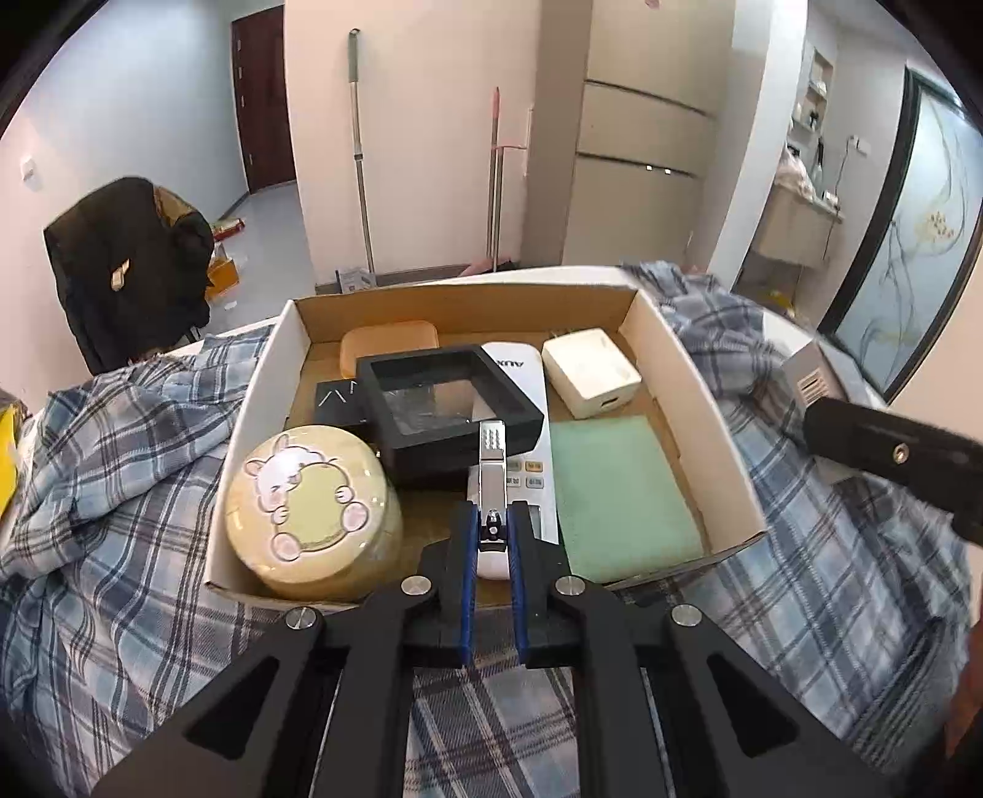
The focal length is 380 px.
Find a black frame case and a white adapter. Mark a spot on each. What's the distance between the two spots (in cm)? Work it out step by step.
Black frame case: pixel (449, 399), depth ≈ 16.9 cm
White adapter: pixel (590, 372), depth ≈ 21.2 cm
Difference in the image plane ≈ 7.8 cm
Depth difference = 21.2 - 16.9 = 4.3 cm
Distance = sqrt(difference in the image plane^2 + depth difference^2) = sqrt(7.8^2 + 4.3^2) = 8.9 cm
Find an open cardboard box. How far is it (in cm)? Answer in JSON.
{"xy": [701, 393], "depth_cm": 18.4}
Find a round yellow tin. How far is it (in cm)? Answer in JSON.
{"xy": [311, 504], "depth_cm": 12.3}
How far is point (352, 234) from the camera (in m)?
1.36
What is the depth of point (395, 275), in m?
1.57
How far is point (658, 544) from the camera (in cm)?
15.9
